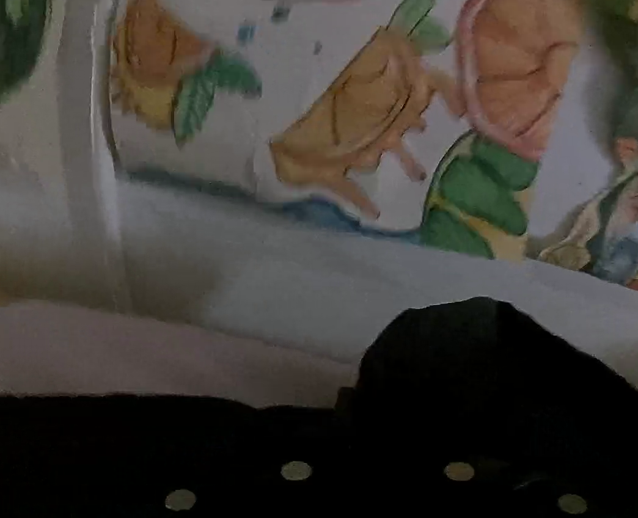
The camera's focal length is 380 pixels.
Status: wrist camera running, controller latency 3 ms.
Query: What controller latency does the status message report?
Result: 3 ms
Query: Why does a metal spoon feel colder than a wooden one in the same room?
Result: Metal conducts heat away from your hand faster than wood does.
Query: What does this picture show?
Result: A dim close-up shows a pale surface with colourful cut-out style pictures of citrus fruit and green leaves, with a dark shape with pale dots along the bottom edge.
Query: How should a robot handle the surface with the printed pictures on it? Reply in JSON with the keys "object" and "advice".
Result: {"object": "surface with printed pictures", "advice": "Touch it lightly and avoid scraping or peeling the artwork."}
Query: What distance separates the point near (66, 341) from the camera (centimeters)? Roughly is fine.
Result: 18
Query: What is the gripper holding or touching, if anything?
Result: Nothing that can be clearly seen.
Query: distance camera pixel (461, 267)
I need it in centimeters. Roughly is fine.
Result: 23
